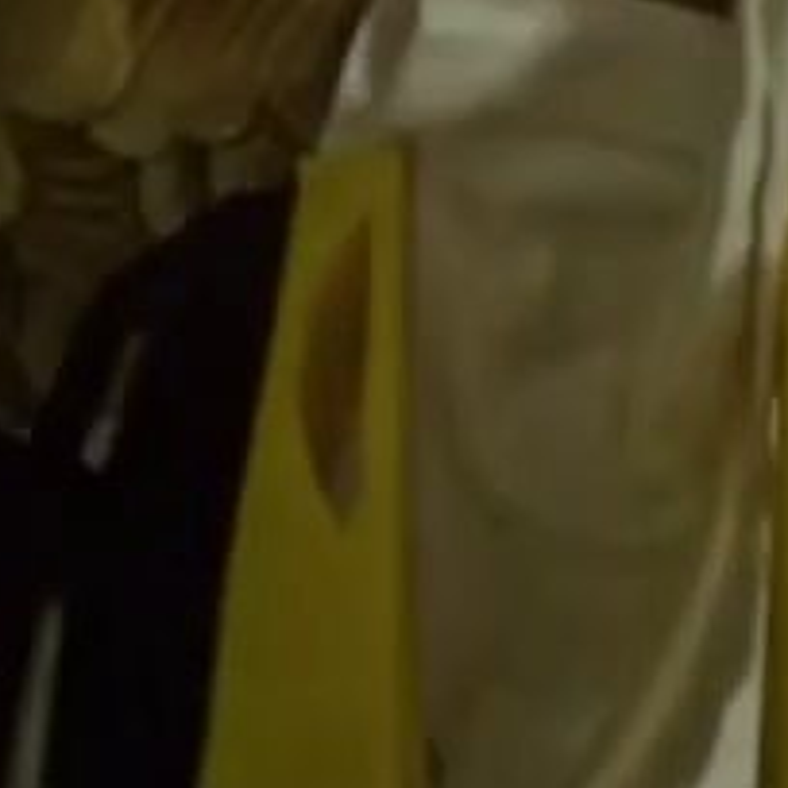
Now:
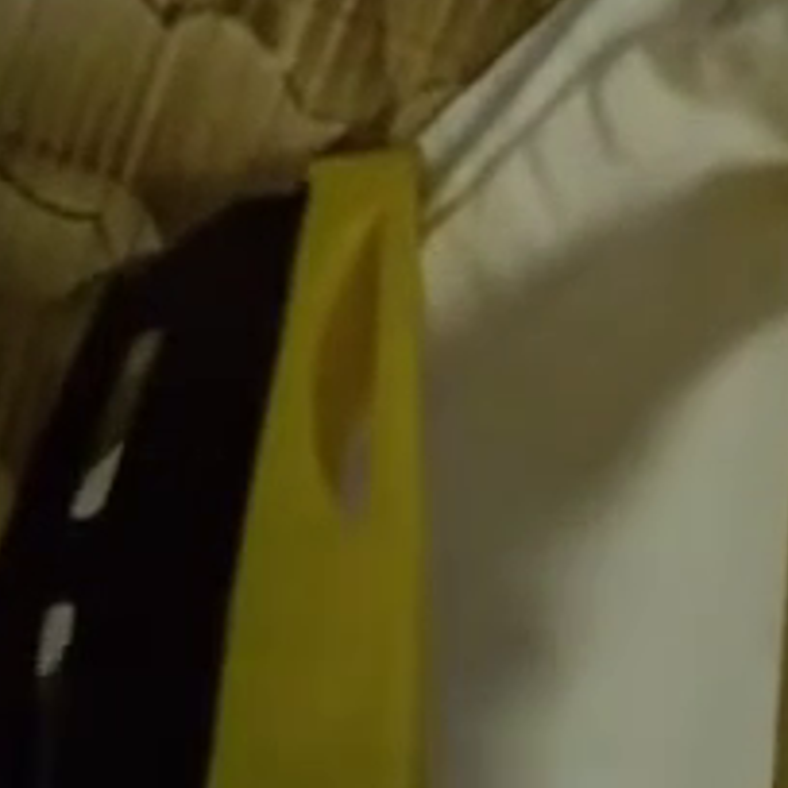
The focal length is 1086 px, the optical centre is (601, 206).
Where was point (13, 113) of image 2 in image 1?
out of view
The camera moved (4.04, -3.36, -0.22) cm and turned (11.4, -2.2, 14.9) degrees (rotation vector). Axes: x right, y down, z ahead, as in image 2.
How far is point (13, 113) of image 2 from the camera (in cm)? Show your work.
Match in image 1: out of view, so can't triangulate
Depth ≈ 20.7 cm
